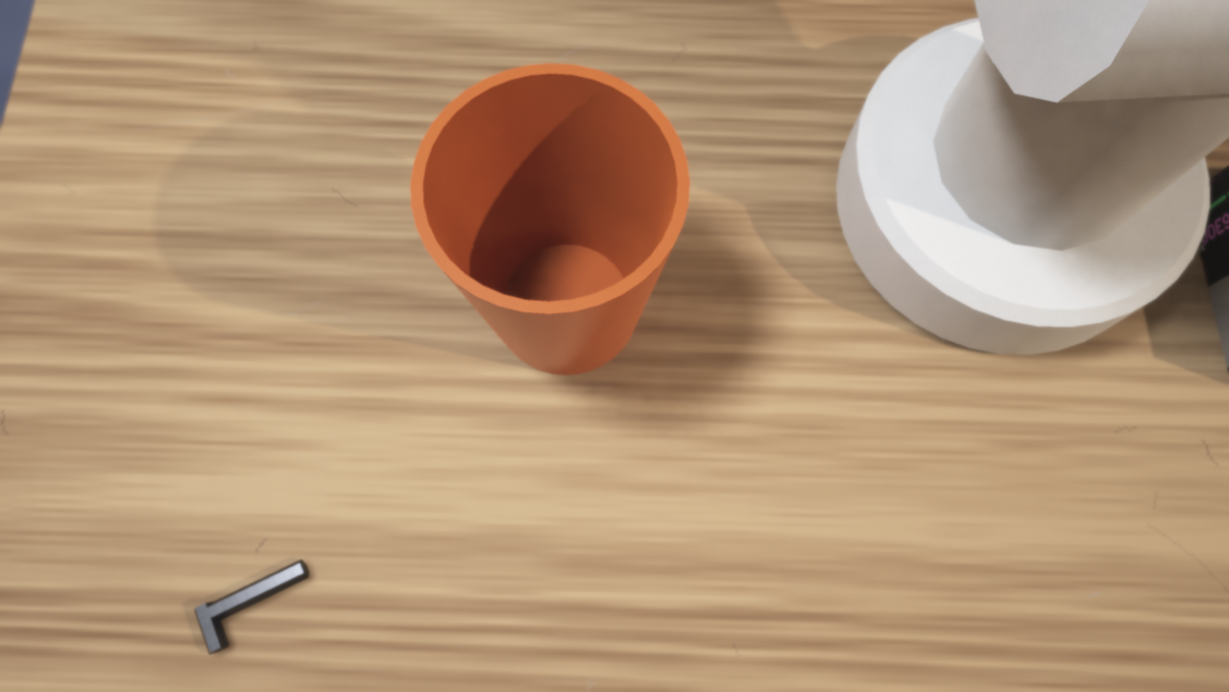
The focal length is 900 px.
**Quick one: the cup at (552, 208) or the spot at pixel (350, 46), which is farther out from the camera?**
the spot at pixel (350, 46)

**Is the spot at pixel (590, 69) less than 0.11 m from the camera?**
no

**whats closer to the camera the spot at pixel (1001, 119) or the spot at pixel (400, 474)**
the spot at pixel (1001, 119)

**Which lies at the greater depth: the spot at pixel (421, 216) or the hex key at (243, 601)?**
the hex key at (243, 601)

**Estimate the true distance between the spot at pixel (1123, 199) and the cup at (552, 208). Use m.**
about 0.160 m

